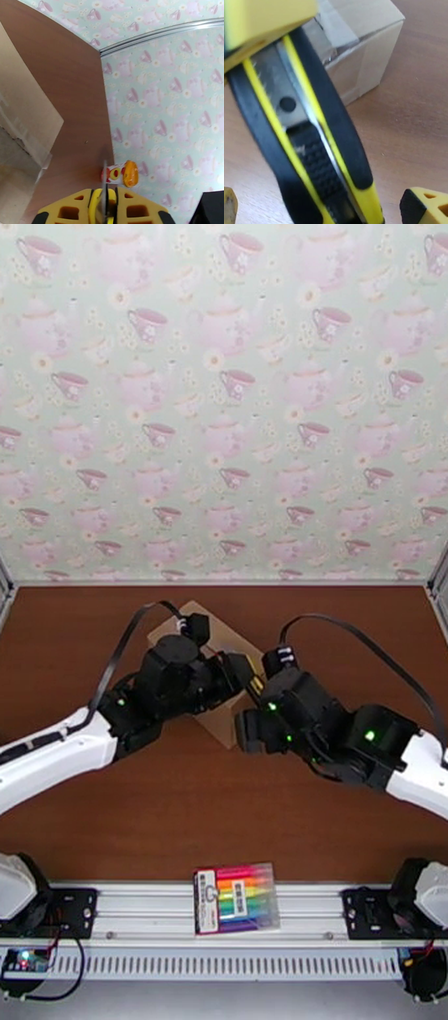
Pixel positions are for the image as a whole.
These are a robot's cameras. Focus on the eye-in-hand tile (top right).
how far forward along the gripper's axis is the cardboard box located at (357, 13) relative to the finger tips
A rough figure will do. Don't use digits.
ten centimetres
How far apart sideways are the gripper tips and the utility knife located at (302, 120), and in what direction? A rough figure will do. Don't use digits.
left by one centimetre
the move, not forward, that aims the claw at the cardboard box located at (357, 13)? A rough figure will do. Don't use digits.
right by two centimetres / up by seven centimetres
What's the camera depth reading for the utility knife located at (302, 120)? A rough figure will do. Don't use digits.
seven centimetres
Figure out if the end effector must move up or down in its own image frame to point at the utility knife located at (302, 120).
up
